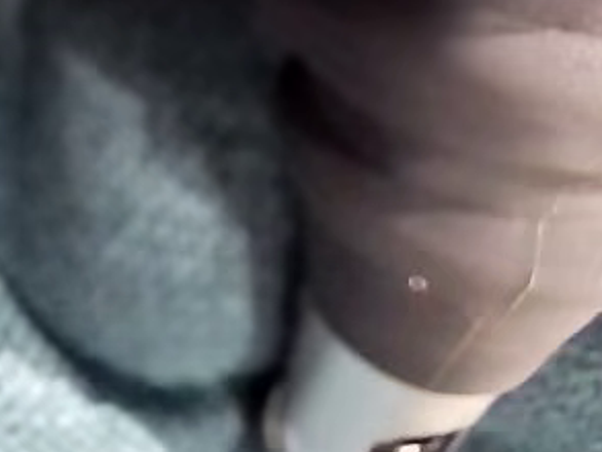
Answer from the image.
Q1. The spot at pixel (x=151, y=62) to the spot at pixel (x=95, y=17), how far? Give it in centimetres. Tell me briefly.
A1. roughly 0.9 cm

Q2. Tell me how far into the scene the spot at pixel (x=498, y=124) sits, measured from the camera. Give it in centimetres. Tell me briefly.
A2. About 6.2 cm from the camera.

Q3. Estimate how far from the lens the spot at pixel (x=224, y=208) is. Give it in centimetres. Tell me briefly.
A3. The spot at pixel (x=224, y=208) sits about 7.9 cm away.

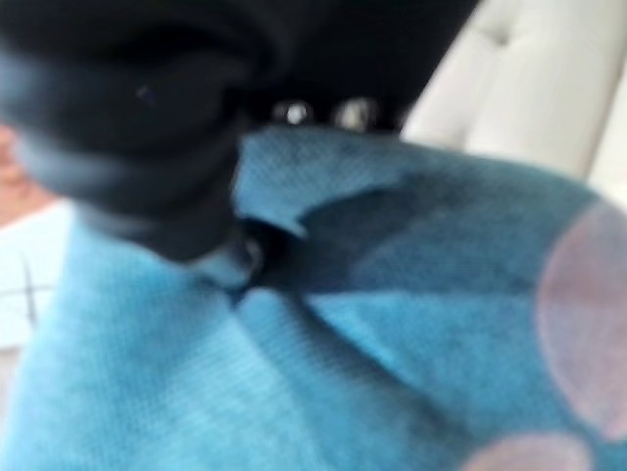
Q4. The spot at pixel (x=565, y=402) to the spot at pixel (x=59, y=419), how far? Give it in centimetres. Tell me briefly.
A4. roughly 13.0 cm

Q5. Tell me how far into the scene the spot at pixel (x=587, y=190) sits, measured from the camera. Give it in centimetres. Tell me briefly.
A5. About 8.4 cm from the camera.

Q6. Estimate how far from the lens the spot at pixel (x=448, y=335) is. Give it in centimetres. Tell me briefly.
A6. The spot at pixel (x=448, y=335) sits about 7.8 cm away.

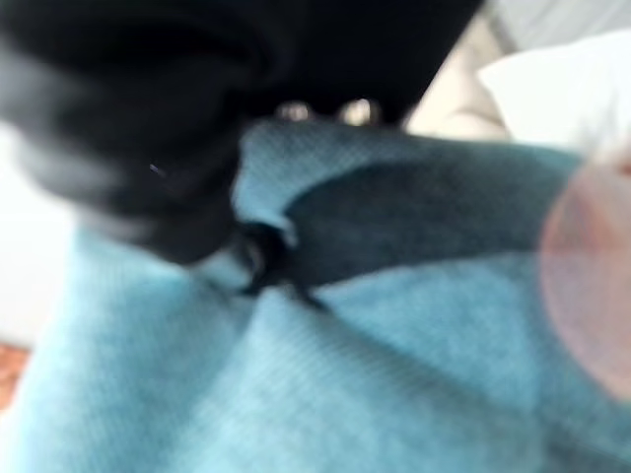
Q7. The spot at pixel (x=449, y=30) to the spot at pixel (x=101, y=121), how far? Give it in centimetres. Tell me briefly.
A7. roughly 6.7 cm

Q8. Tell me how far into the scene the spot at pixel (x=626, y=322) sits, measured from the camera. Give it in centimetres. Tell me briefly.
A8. About 7.6 cm from the camera.

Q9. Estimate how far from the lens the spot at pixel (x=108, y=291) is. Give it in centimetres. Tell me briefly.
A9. The spot at pixel (x=108, y=291) sits about 8.5 cm away.

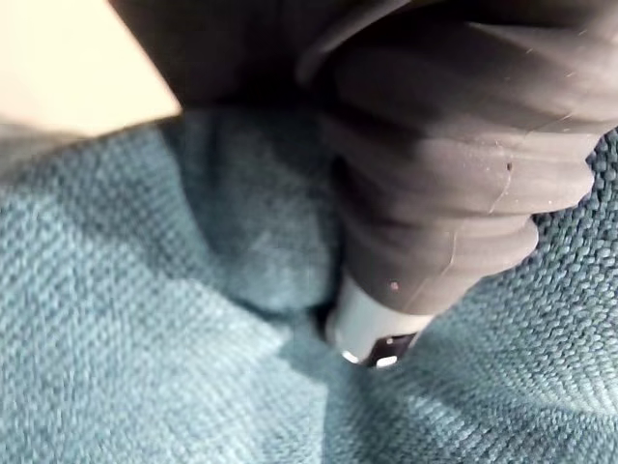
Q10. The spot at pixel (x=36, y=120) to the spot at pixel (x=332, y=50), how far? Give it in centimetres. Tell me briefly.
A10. roughly 8.3 cm

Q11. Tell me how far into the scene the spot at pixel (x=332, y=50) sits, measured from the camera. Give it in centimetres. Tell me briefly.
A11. About 6.5 cm from the camera.

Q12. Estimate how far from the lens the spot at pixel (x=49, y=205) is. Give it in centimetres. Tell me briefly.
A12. The spot at pixel (x=49, y=205) sits about 6.7 cm away.

